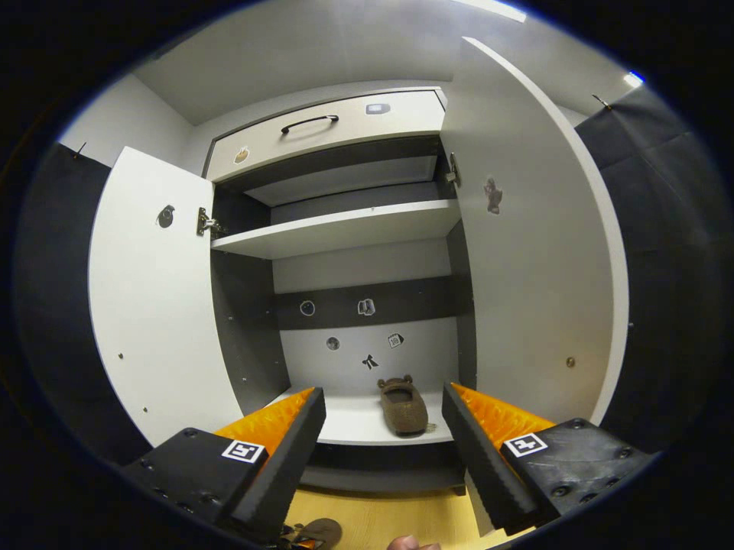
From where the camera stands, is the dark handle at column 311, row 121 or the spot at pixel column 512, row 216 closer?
the spot at pixel column 512, row 216
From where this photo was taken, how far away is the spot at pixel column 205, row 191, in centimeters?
approx. 38.5 cm
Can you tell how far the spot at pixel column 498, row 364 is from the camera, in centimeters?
approx. 24.3 cm
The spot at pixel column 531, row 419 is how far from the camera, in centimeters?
approx. 7.2 cm
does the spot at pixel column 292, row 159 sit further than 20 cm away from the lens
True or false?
true
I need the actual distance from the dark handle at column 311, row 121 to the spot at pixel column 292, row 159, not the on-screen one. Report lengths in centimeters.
approx. 9.3 cm
